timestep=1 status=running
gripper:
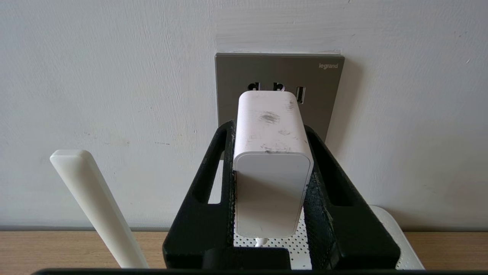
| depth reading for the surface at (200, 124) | 20 cm |
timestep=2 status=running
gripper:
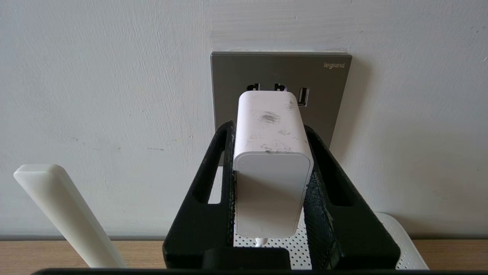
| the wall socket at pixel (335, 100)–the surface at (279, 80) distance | 4 cm |
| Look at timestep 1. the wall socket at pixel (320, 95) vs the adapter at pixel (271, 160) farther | the wall socket |
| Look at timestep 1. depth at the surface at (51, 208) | 26 cm |
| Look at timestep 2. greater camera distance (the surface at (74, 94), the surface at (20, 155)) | the surface at (20, 155) |
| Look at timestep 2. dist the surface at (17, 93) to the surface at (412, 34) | 26 cm |
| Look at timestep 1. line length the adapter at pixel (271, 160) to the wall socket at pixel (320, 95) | 10 cm |
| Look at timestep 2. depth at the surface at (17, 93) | 17 cm |
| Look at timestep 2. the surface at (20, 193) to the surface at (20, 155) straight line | 5 cm |
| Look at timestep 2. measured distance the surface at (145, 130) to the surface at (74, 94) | 5 cm |
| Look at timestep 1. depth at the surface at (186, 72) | 17 cm |
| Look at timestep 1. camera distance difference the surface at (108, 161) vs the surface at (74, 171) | 13 cm |
